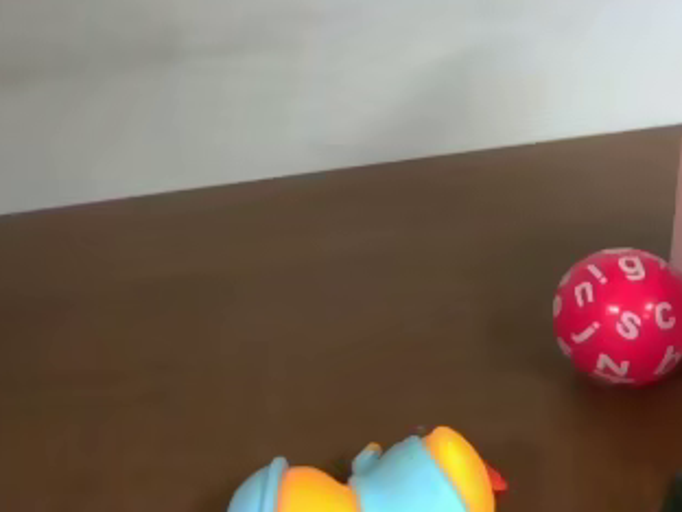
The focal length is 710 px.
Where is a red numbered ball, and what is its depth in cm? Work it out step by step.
Position in the image: (624, 298)
Endpoints: (625, 250), (625, 384)
Span in pixels = 384 - 250 = 134 px
Actual span ≈ 6.2 cm
Distance from the camera = focal length * actual span / span in pixels = 710 * 6.2 / 134 = 32.9 cm
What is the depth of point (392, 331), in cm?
41.2
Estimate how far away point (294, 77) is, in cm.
60.1
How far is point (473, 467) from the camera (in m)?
0.272
